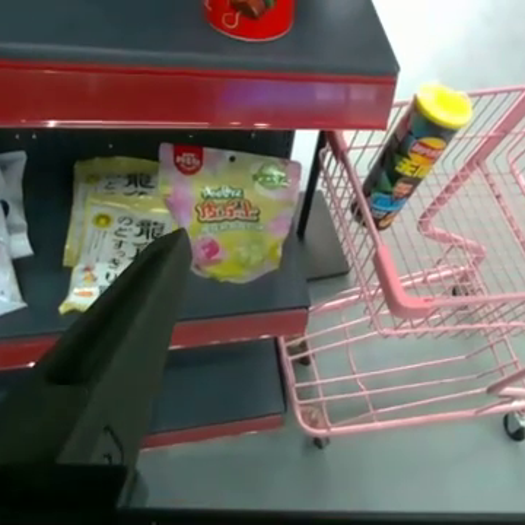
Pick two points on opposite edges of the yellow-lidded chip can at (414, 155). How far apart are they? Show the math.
Actual size ≈ 6.1 cm
Edge pixels: (391, 137), (431, 169)
Apparent size = √((431 - 391)² + (169 - 137)²) = 51 px
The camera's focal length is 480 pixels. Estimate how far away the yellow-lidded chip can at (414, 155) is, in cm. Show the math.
Depth = focal length × actual size / apparent size = 480 × 6.1 / 51 = 57.4 cm
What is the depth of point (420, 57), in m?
2.093
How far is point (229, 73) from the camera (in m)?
0.321
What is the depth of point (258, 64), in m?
0.326
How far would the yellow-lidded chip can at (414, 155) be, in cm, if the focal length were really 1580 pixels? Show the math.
Depth = focal length × actual size / apparent size = 1580 × 6.1 / 51 = 189.0 cm
